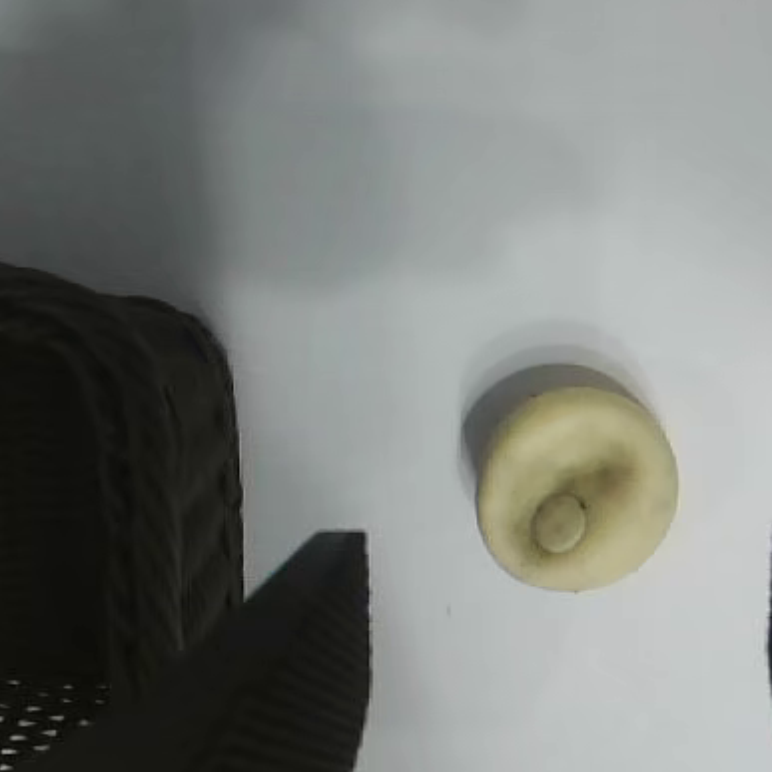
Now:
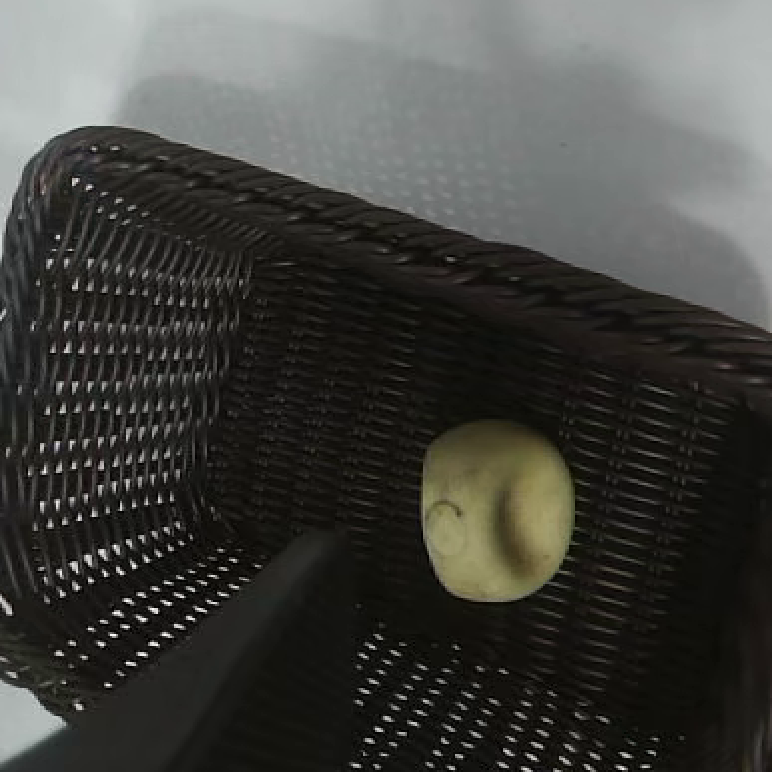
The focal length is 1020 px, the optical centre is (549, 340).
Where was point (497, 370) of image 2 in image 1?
out of view
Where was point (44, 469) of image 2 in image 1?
out of view
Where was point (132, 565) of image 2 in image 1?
out of view
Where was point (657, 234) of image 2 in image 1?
[26, 170]
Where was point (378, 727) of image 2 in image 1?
out of view
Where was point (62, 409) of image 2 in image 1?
out of view
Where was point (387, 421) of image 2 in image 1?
out of view
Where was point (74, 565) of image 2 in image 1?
out of view
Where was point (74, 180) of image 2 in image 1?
out of view
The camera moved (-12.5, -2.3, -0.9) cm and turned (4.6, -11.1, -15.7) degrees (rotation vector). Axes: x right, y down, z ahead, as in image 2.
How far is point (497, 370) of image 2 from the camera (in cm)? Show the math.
Match in image 1: out of view, so can't triangulate
Depth ≈ 38.9 cm
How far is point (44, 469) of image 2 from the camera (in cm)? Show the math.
Match in image 1: out of view, so can't triangulate
Depth ≈ 38.0 cm
